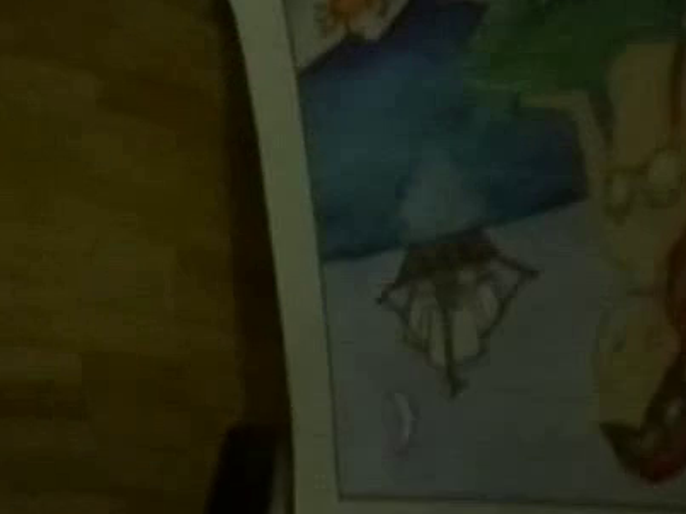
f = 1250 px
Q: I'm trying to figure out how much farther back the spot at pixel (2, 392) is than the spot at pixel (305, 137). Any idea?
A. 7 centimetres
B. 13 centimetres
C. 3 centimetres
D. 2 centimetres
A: C
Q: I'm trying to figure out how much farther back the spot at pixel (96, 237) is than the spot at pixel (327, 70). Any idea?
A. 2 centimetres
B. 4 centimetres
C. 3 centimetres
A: B
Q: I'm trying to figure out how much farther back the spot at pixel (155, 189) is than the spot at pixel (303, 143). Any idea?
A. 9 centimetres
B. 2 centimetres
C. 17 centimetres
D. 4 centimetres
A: D
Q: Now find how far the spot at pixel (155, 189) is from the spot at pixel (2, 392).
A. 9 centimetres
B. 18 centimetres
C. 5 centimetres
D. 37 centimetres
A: C
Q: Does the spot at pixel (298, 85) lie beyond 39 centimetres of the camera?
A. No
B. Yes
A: A
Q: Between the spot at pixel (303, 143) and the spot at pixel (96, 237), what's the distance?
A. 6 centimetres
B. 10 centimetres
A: A
